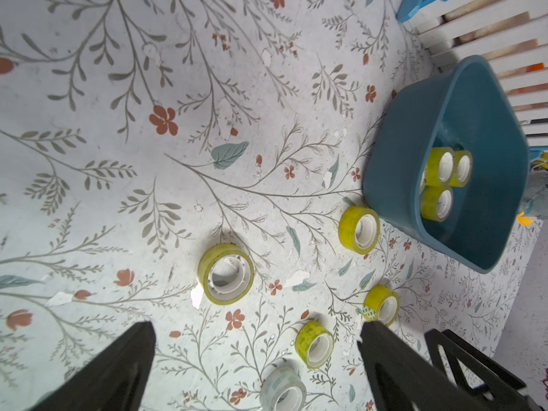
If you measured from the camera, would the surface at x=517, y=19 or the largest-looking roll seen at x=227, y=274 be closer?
largest-looking roll seen at x=227, y=274

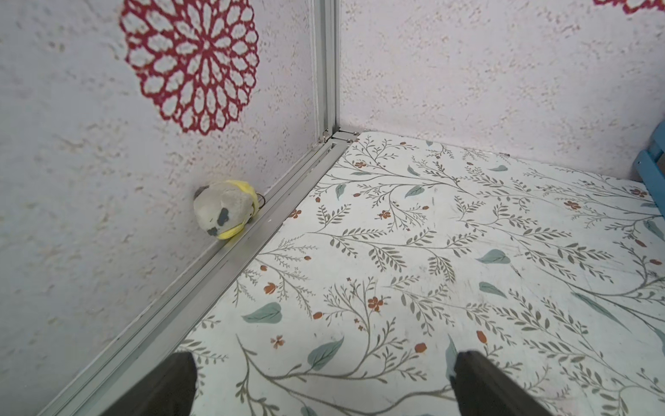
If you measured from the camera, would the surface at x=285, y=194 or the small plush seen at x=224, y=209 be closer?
small plush seen at x=224, y=209

